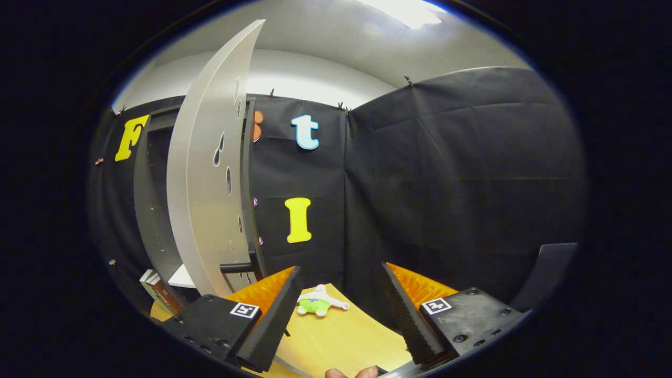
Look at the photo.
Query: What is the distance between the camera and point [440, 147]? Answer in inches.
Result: ~23.3 inches
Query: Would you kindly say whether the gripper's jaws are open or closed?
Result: The gripper's jaws are open.
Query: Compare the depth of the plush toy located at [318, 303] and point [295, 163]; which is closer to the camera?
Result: The plush toy located at [318, 303]
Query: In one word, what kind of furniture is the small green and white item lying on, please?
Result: Table
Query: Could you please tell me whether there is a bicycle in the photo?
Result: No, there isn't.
